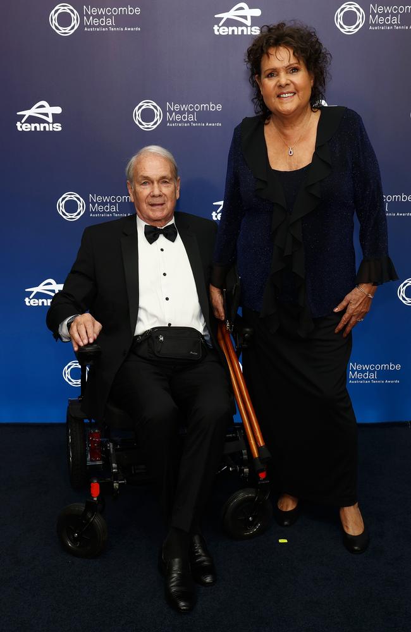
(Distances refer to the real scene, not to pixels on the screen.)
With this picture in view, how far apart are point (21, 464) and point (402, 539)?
196 centimetres

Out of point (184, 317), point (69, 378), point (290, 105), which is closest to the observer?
point (290, 105)

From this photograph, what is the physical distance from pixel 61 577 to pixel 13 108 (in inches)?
99.3

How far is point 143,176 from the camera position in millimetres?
2787

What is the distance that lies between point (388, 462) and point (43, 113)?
106 inches

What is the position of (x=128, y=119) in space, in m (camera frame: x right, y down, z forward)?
(-0.43, -1.10, 3.55)

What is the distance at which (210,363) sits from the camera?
2.74m

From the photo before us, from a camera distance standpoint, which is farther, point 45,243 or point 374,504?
point 45,243

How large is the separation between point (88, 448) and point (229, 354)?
0.89 m

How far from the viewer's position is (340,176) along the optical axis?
2.29m

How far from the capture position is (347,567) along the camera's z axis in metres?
2.43

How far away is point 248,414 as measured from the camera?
2564 mm

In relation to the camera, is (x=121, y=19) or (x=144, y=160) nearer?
(x=144, y=160)

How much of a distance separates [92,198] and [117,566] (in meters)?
2.07

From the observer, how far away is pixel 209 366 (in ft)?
8.90

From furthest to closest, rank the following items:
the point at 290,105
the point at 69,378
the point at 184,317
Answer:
the point at 69,378
the point at 184,317
the point at 290,105

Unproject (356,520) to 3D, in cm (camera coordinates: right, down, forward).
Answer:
(62, 83, 258)

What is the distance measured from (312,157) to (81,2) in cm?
192

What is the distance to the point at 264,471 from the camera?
2445mm

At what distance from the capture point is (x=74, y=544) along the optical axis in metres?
2.50

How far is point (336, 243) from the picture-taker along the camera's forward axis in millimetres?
2371

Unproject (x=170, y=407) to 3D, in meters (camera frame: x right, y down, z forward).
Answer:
(-0.13, 0.35, 2.43)

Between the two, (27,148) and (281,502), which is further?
(27,148)
